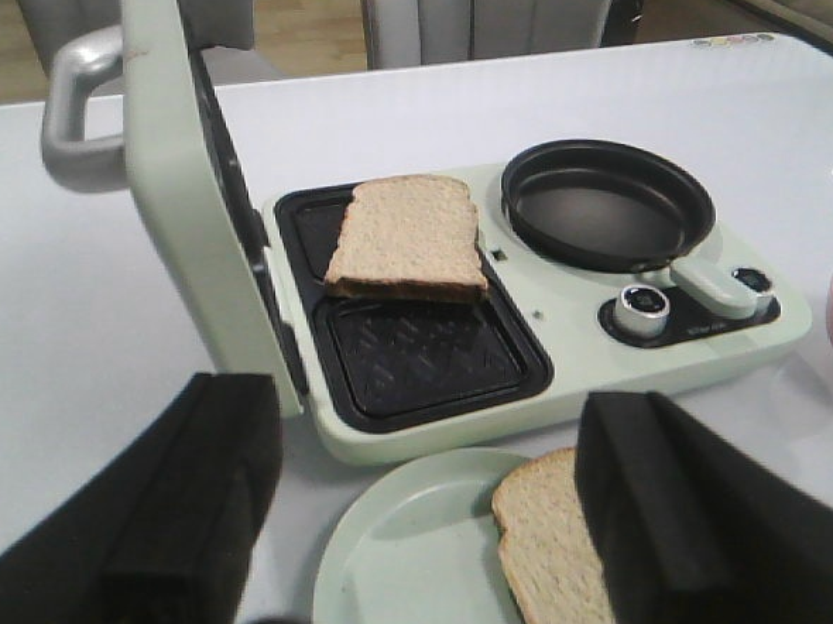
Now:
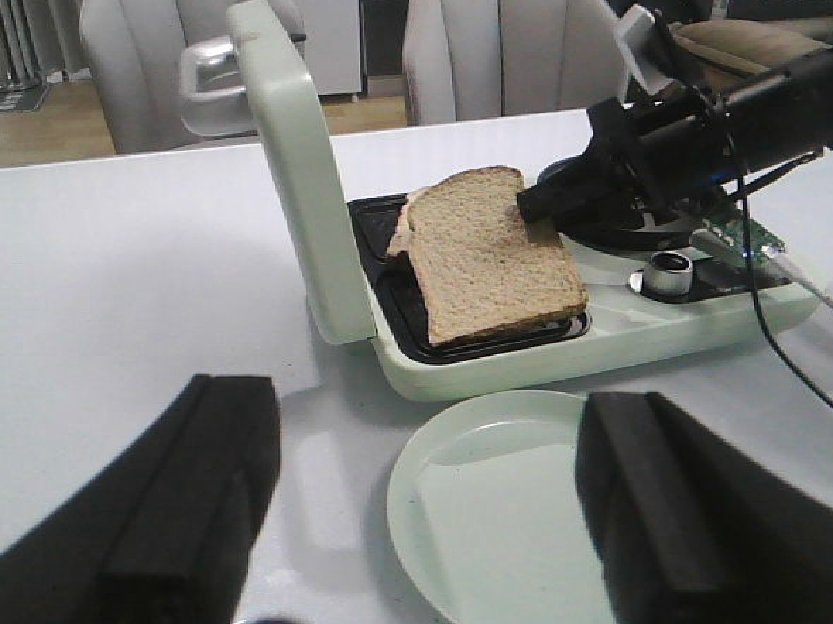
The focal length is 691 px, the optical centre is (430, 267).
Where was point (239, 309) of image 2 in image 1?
[159, 321]
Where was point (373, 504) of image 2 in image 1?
[300, 593]
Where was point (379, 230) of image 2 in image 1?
[321, 233]
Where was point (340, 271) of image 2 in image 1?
[255, 363]
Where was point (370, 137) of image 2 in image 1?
[320, 83]
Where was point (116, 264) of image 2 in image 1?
[19, 255]
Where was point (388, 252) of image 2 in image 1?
[328, 275]
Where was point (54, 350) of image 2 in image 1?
out of view
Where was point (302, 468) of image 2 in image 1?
hidden
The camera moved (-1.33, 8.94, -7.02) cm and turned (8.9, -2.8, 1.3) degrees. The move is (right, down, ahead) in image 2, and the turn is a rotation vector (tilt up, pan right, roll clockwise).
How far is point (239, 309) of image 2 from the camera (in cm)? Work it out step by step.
Match in image 1: (159, 321)
Lens distortion: small
Corrected for the turn = (159, 321) rotated by (-8.9, 2.8, -1.3) degrees = (194, 435)
Parallax in y = 435 - 309 = 126 px
Pixels from centre = 435 - 267 = 168 px
Depth = (focal length * move down - pixels from centre * move ahead) / parallax = (691 * 8.94 - 168 * (-7.02)) / 126 = (6177.54 - (-1179.36)) / 126 = 7356.9 / 126 = 58.4 cm
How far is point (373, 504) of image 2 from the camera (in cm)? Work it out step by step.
Match in image 1: (300, 593)
Lens distortion: small
Corrected for the turn = (300, 593) rotated by (-8.9, 2.8, -1.3) degrees = (334, 735)
Parallax in y = 735 - 504 = 231 px
Pixels from centre = 735 - 267 = 468 px
Depth = (focal length * move down - pixels from centre * move ahead) / parallax = (691 * 8.94 - 468 * (-7.02)) / 231 = (6177.54 - (-3285.36)) / 231 = 9462.9 / 231 = 41.0 cm
